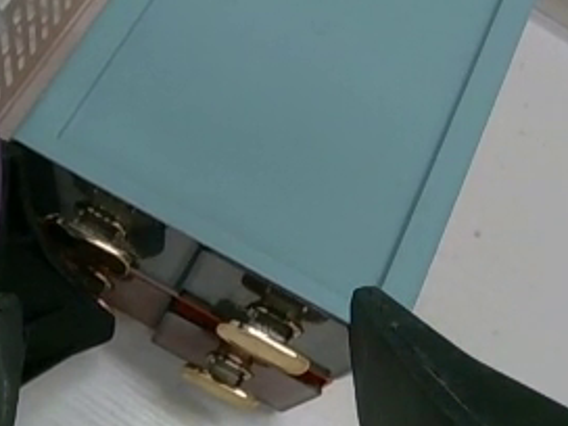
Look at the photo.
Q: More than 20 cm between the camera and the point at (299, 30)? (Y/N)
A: Y
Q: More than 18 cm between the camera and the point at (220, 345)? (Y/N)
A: Y
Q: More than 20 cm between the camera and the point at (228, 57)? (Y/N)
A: Y
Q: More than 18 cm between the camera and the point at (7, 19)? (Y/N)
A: Y
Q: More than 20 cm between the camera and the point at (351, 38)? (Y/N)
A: Y
